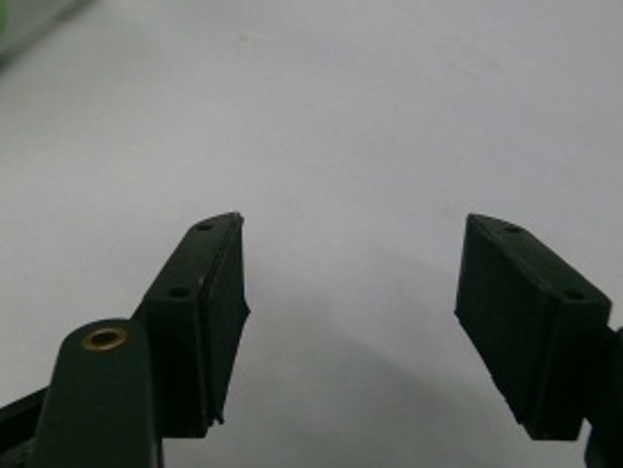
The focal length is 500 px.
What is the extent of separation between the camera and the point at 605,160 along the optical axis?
17.8cm

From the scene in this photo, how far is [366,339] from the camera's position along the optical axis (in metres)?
0.125

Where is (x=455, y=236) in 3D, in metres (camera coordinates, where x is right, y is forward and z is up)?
(0.043, 0.149, -0.001)

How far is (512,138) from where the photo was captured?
0.591ft

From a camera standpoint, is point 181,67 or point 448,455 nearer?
point 448,455

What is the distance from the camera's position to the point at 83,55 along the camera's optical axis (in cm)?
18.3

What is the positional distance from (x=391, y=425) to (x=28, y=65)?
0.171 metres

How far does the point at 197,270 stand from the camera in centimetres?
7.7

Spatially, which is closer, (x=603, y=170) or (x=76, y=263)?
(x=76, y=263)

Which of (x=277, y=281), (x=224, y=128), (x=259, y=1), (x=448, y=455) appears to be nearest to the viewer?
(x=448, y=455)

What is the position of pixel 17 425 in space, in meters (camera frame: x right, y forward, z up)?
(-0.038, 0.063, -0.025)

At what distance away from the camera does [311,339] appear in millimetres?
123

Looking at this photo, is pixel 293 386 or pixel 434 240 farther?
pixel 434 240

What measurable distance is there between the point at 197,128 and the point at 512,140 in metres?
0.112

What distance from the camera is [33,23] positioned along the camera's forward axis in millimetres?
178

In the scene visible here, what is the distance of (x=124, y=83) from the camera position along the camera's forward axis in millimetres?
175

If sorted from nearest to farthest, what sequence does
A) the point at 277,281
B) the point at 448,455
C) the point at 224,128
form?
the point at 448,455, the point at 277,281, the point at 224,128

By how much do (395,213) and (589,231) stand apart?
62mm

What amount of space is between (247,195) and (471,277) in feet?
0.248

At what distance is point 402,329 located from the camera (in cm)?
12.7

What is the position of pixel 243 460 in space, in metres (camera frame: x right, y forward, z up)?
(-0.014, 0.104, -0.048)

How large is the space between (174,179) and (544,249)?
10.6cm

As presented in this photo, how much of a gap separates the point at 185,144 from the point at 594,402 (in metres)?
0.131
